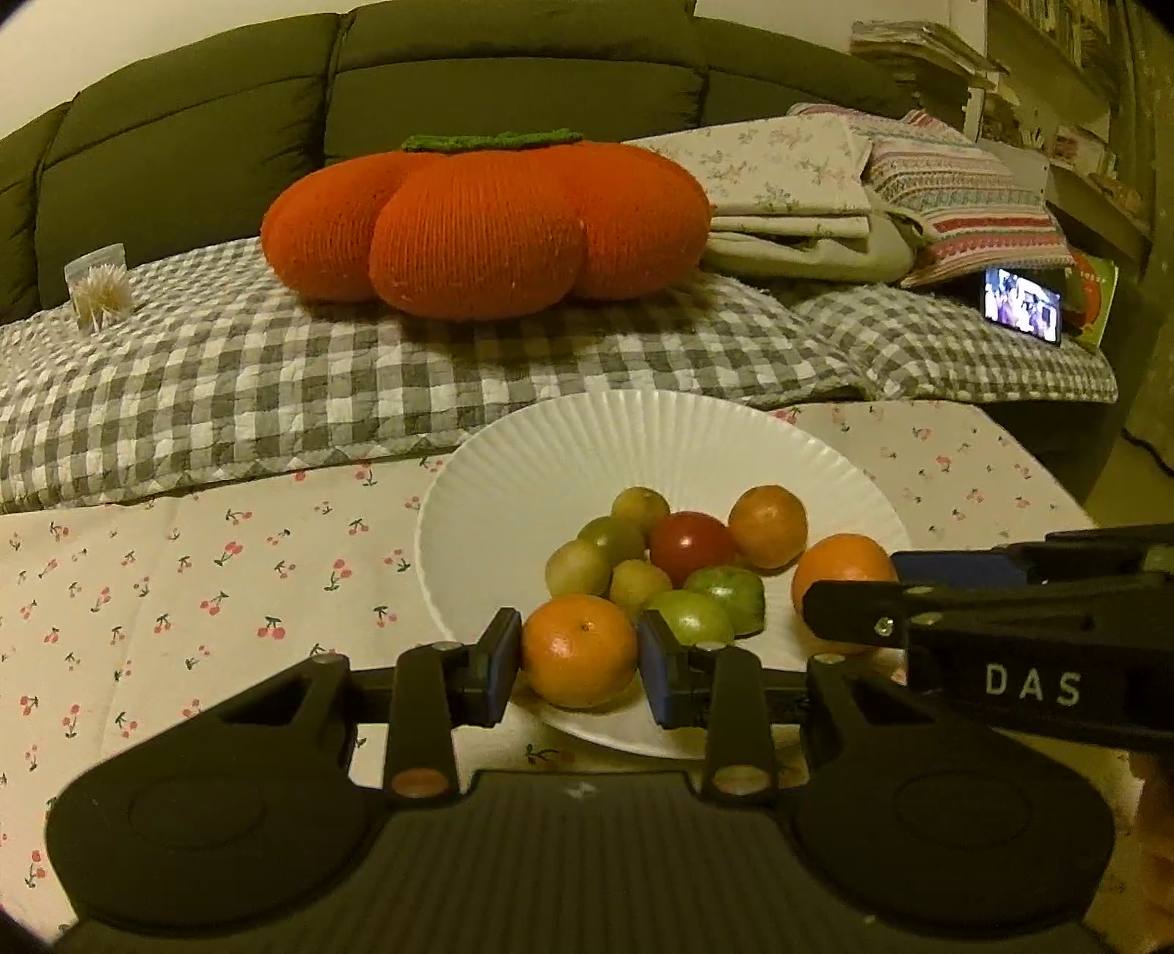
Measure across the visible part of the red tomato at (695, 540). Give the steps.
Actual size ≈ 3.5 cm
Edge pixels: (651, 560), (726, 528)
Apparent size = √((726 − 651)² + (560 − 528)²) = 82 px
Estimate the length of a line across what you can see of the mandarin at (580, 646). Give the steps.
Actual size ≈ 3.3 cm
Edge pixels: (580, 591), (580, 710)
Apparent size = 710 − 591 = 119 px
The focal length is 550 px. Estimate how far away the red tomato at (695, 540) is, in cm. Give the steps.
Distance = focal length × actual size / apparent size = 550 × 3.5 / 82 = 23.5 cm
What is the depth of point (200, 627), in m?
0.206
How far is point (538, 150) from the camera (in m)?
0.333
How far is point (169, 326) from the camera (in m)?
0.315
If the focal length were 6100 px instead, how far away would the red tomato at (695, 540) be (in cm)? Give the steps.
Distance = focal length × actual size / apparent size = 6100 × 3.5 / 82 = 260.4 cm
